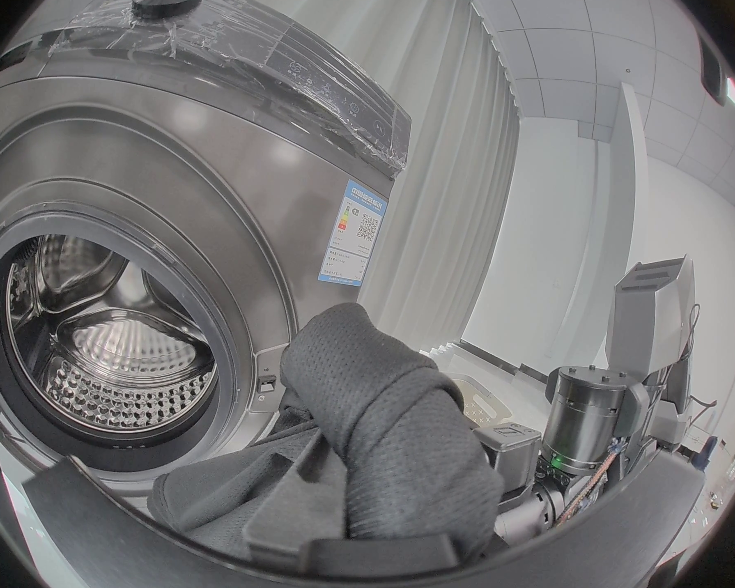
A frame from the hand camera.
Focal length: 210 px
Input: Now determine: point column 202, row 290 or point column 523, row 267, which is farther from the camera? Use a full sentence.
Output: Between point column 202, row 290 and point column 523, row 267, the more distant from the lens is point column 523, row 267.
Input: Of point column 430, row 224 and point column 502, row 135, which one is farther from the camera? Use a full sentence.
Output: For point column 502, row 135 versus point column 430, row 224, the deeper object is point column 502, row 135.
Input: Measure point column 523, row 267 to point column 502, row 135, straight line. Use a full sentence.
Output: The Euclidean distance from point column 523, row 267 to point column 502, row 135 measures 1267 mm.
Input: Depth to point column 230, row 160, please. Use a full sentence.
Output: The image puts point column 230, row 160 at a depth of 123 mm.
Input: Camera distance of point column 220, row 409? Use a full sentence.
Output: Seen from the camera, point column 220, row 409 lies at a depth of 189 mm.
